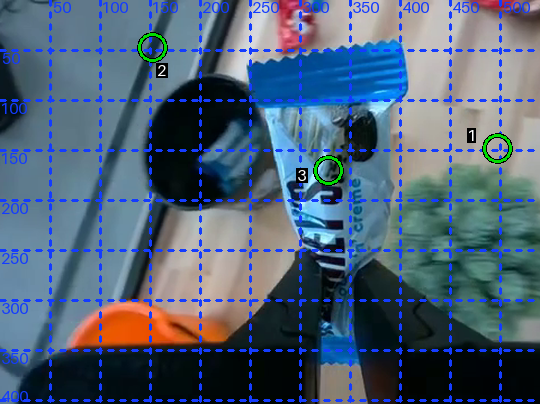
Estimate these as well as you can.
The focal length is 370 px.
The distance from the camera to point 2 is 1804mm.
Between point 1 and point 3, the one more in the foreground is point 3.
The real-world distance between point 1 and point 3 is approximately 368mm.
